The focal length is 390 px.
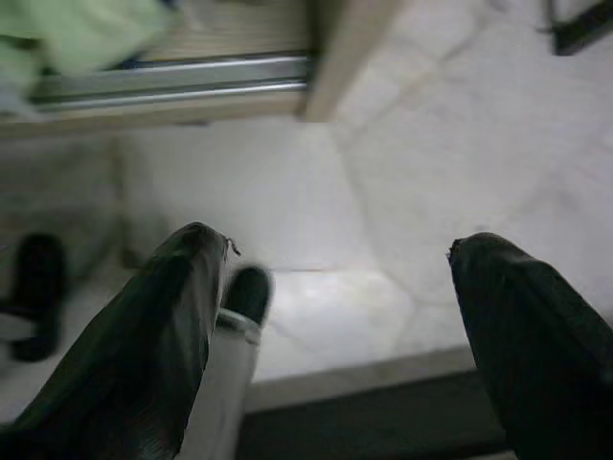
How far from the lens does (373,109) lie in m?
0.657

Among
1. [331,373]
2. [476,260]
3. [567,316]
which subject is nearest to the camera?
[567,316]

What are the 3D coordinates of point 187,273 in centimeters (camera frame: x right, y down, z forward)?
(-2.3, 0.9, 7.4)

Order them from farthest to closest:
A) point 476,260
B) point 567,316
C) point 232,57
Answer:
point 232,57 > point 476,260 > point 567,316

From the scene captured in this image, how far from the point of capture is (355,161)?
657 mm

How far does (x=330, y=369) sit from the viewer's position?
65.7 cm

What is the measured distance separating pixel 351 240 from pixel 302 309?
0.465ft

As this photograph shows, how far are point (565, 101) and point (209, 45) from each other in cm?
69.3

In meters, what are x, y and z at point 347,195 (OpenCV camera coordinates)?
(0.066, -0.052, 0.656)

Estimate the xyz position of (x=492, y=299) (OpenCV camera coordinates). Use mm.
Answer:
(37, 15, 79)

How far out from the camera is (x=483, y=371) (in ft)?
0.278

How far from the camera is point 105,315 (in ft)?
0.208

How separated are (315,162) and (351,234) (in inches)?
5.32

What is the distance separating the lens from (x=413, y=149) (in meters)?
0.673

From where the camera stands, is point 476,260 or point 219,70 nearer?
point 476,260

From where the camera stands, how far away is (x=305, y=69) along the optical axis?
0.527 m

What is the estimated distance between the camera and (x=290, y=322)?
2.113ft

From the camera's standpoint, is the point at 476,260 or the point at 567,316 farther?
the point at 476,260

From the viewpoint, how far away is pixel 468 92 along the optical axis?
2.265 ft

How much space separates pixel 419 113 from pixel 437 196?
0.148 meters

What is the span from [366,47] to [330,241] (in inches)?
13.55

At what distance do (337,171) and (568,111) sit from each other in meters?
0.498
